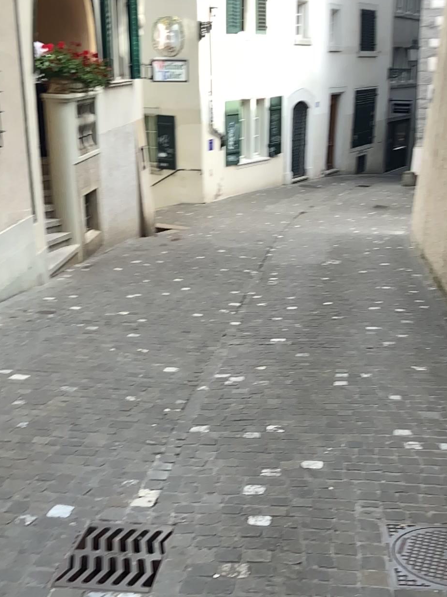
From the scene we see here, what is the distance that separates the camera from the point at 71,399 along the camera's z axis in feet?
15.7

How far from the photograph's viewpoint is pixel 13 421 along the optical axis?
4.40 metres

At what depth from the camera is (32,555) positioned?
9.82 ft

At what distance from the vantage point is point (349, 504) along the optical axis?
341 centimetres

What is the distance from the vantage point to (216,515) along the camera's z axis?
10.9 feet

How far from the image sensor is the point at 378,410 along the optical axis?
4.58 m

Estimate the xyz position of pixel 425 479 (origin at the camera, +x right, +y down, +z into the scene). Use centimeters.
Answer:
(98, 87, 365)

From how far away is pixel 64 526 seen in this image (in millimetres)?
3239

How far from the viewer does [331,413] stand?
14.9ft

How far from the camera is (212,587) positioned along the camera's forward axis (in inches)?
109
